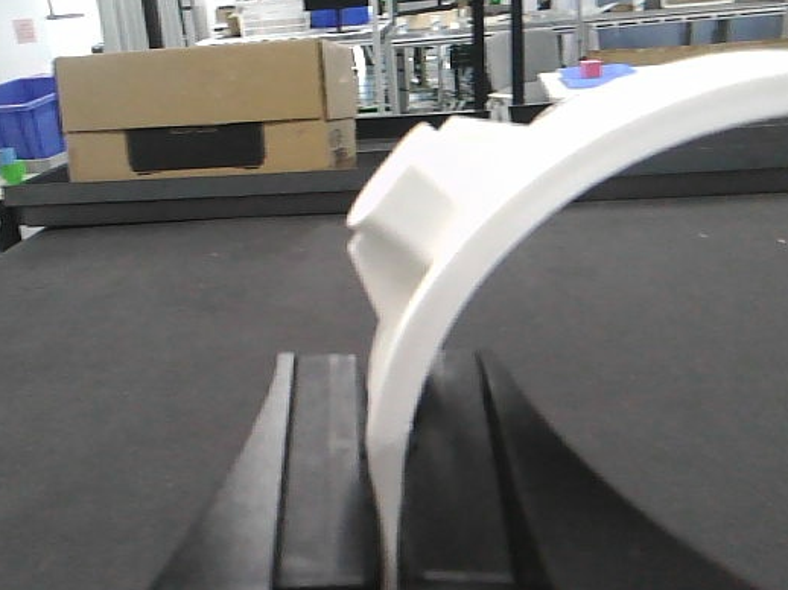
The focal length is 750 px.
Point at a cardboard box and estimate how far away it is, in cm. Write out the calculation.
Position in the image: (235, 107)
Edge pixels: (61, 117), (355, 102)
Apparent size = √((355 − 61)² + (117 − 102)²) = 294 px
Physical size ≈ 47.3 cm
Distance from the camera = focal length × physical size ÷ apparent size = 750 × 47.3 ÷ 294 = 120.7 cm
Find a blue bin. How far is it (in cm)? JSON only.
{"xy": [14, 114], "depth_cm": 177.5}
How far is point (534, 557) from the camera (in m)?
0.068
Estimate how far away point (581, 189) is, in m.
0.080
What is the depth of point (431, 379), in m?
0.100
